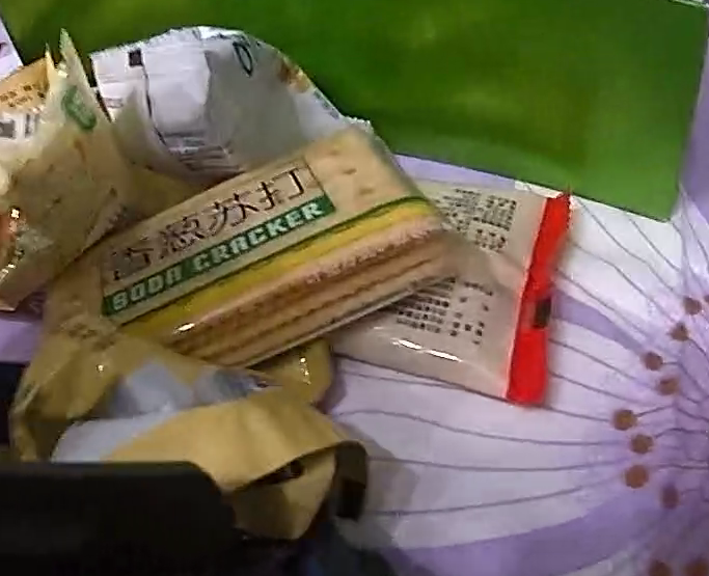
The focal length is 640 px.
**Question:** Find the distance between the spot at column 445, row 510 and the spot at column 334, row 509. Use cm. Number only.
**Answer:** 3.1

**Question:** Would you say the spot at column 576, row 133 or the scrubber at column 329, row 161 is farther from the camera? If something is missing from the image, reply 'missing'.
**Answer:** missing

